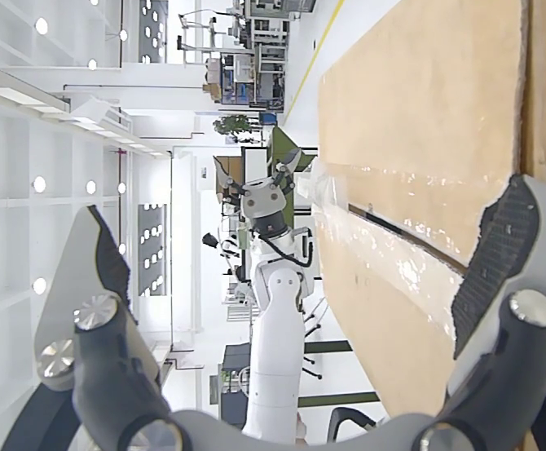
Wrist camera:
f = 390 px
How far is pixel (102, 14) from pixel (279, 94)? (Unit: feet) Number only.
10.6

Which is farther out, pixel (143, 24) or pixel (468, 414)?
pixel (143, 24)

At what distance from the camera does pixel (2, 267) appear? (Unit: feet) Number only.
16.1

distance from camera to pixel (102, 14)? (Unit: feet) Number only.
19.9

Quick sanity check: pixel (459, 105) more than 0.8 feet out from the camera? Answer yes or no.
no

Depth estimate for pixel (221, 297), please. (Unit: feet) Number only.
21.9

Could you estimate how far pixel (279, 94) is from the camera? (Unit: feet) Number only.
17.7

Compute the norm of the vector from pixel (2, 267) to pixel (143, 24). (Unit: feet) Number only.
13.4

